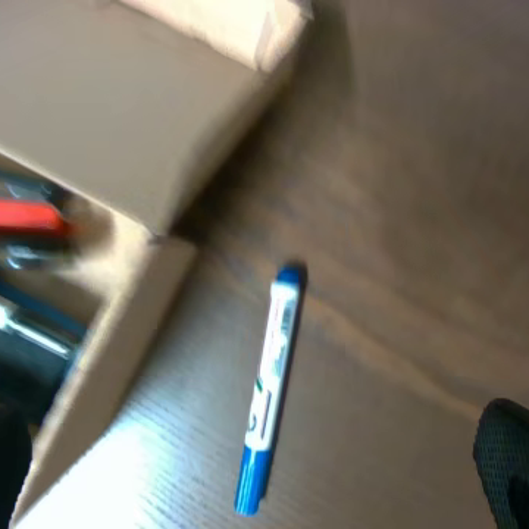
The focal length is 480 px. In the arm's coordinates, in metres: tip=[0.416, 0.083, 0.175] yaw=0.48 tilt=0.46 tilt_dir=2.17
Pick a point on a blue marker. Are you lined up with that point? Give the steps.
Blue marker: at (291, 276)
Where the gripper would land: (267, 332)
Offset right in the image ≈ 0.015 m
Offset up in the image ≈ 0.033 m
Image right, in the arm's axes = (cos(yaw), sin(yaw)) = (cos(0.48), sin(0.48)) = (0.887, 0.462)
Image up, in the arm's axes = (-sin(yaw), cos(yaw)) = (-0.462, 0.887)
Move = offset right × image right + offset up × image up = 0.015 × (0.887, 0.462) + 0.033 × (-0.462, 0.887) = (-0.002, 0.036) m
Goal = tip + move = (0.416, 0.083) + (-0.002, 0.036) = (0.414, 0.119) m
Length of the move = √((-0.002)² + 0.036²) = 0.036 m
Lined up (within 0.02 m)? 0.036 ≥ 0.02, so no
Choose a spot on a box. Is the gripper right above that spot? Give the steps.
Box: at (66, 85)
Where the gripper would land: (267, 332)
Offset right in the image ≈ -0.092 m
Offset up in the image ≈ 0.121 m
Image right, in the arm's axes = (cos(yaw), sin(yaw)) = (cos(0.48), sin(0.48)) = (0.887, 0.462)
Image up, in the arm's axes = (-sin(yaw), cos(yaw)) = (-0.462, 0.887)
Move = offset right × image right + offset up × image up = -0.092 × (0.887, 0.462) + 0.121 × (-0.462, 0.887) = (-0.138, 0.065) m
Goal = tip + move = (0.416, 0.083) + (-0.138, 0.065) = (0.278, 0.148) m
Length of the move = √((-0.138)² + 0.065²) = 0.153 m
Lined up (within 0.02 m)? 0.153 ≥ 0.02, so no
